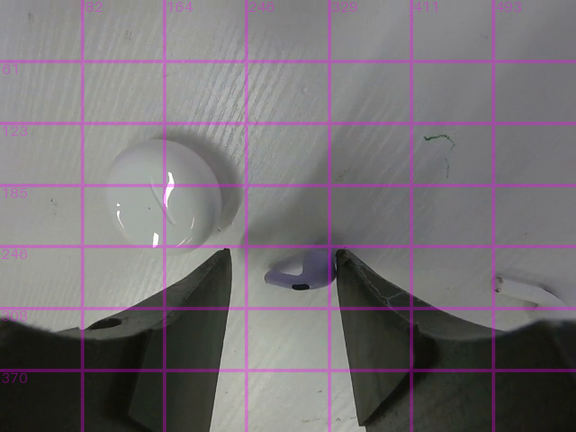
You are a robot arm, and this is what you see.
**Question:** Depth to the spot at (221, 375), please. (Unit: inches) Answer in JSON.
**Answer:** {"answer_in": 7.6}

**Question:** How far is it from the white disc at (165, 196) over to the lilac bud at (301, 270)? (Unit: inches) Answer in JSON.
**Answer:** {"answer_in": 2.6}

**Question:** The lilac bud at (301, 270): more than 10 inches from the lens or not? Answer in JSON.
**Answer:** {"answer": false}

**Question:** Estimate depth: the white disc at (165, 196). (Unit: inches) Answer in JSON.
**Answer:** {"answer_in": 5.3}

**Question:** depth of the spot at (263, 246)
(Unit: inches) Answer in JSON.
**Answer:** {"answer_in": 6.2}

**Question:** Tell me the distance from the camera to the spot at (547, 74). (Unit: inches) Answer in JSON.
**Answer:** {"answer_in": 4.4}

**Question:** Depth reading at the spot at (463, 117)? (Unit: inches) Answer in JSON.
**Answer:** {"answer_in": 4.8}

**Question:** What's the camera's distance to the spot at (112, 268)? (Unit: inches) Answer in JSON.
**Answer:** {"answer_in": 7.1}

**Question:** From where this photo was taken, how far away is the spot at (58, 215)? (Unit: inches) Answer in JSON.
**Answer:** {"answer_in": 6.9}

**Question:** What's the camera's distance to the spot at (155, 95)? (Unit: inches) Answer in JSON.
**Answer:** {"answer_in": 5.6}

